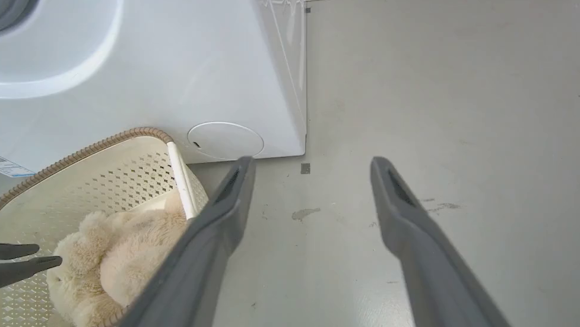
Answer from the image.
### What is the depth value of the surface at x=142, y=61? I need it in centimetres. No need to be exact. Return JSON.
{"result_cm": 31}

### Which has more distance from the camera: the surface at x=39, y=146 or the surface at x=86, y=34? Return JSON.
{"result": "surface at x=39, y=146"}

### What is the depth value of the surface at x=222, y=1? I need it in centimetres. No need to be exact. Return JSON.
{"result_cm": 24}

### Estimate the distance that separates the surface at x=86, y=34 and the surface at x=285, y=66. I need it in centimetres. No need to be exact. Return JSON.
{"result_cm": 21}

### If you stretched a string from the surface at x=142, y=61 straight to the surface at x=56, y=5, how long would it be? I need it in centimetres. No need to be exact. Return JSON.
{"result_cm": 9}

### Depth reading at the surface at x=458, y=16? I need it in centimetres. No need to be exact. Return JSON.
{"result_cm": 60}

